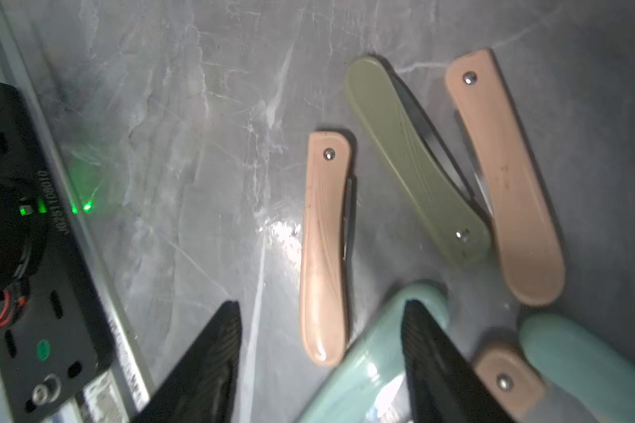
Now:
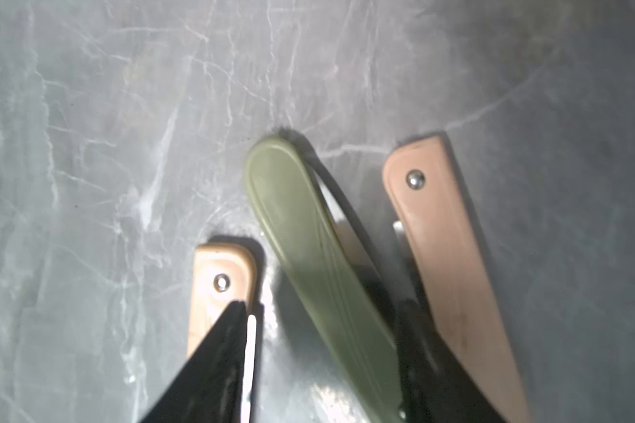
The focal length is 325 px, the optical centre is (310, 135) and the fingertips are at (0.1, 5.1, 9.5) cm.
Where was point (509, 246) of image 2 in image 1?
[541, 128]
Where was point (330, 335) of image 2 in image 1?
[407, 182]
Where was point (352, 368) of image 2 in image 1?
[424, 208]
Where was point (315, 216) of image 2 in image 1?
[396, 106]
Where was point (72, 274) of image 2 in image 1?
[219, 160]
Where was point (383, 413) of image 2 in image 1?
[445, 234]
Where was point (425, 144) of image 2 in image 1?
[477, 53]
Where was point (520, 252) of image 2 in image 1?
[550, 132]
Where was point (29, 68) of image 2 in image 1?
[188, 24]
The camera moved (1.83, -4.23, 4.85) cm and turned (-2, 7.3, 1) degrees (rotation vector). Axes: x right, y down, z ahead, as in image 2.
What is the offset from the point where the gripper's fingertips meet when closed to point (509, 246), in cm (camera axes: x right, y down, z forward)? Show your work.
Match in image 1: (541, 128)
Lens distortion: small
With the camera's turn undone = (541, 128) rotated by (2, -7.3, -1) degrees = (484, 114)
Shift in y = 114 - 246 = -132 px
Pixels from centre = 114 - 135 = -21 px
Depth = (focal length * move down - pixels from centre * move ahead) / shift = (325 * (-4.23) - (-21) * 4.85) / (-132) = (-1374.75 - (-101.85)) / (-132) = -1272.9 / (-132) = 9.6 cm
Right of the camera ≈ 5.9 cm
Down from the camera ≈ 3.1 cm
Offset = (right, down, depth) - fingertips = (5.9, 3.1, 9.6) - (0.1, 5.1, 9.5) = (5.8, -2.0, 0.1) cm
Between the fingers? no
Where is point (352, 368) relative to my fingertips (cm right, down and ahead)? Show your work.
Match in image 1: (424, 208)
Lens distortion: small
With the camera's turn undone = (424, 208) rotated by (2, -7.3, -1) degrees = (380, 192)
Shift in y = 192 - 368 = -176 px
Pixels from centre = 192 - 135 = 57 px
Depth = (focal length * move down - pixels from centre * move ahead) / shift = (325 * (-4.23) - 57 * 4.85) / (-176) = (-1374.75 - 276.45) / (-176) = -1651.2 / (-176) = 9.4 cm
Right of the camera ≈ 1.2 cm
Down from the camera ≈ 6.3 cm
Offset = (right, down, depth) - fingertips = (1.2, 6.3, 9.4) - (0.1, 5.1, 9.5) = (1.1, 1.2, -0.1) cm
Between the fingers? maybe
